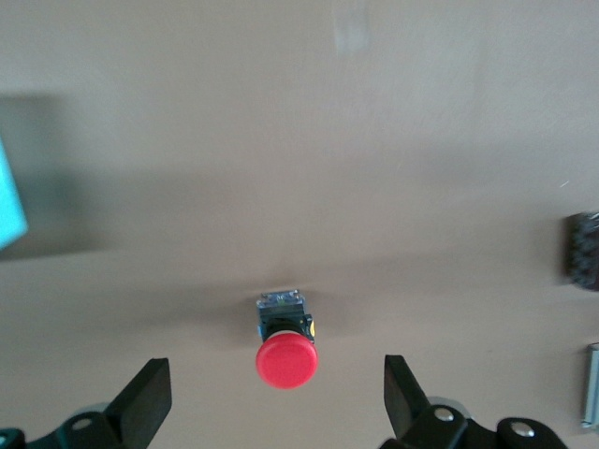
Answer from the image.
> depth from camera for the point at x=35, y=50
[A] 32 centimeters
[B] 23 centimeters
[C] 12 centimeters
[D] 16 centimeters
[B] 23 centimeters
> Depth to the point at x=485, y=302, please.
[A] 5 centimeters
[B] 9 centimeters
[C] 17 centimeters
[D] 31 centimeters
[D] 31 centimeters
> Tell me the distance between the camera and the point at x=124, y=127.
[A] 17 centimeters
[B] 25 centimeters
[B] 25 centimeters
> Depth of the point at x=531, y=232 from the viewer?
[A] 133 centimeters
[B] 63 centimeters
[C] 30 centimeters
[C] 30 centimeters
> Could you estimate how far the point at x=305, y=298 is from the camera?
[A] 42 centimeters
[B] 29 centimeters
[B] 29 centimeters
> Can you measure the point at x=293, y=307 to the point at x=209, y=414?
[A] 7 centimeters
[B] 14 centimeters
[C] 25 centimeters
[D] 46 centimeters
[B] 14 centimeters
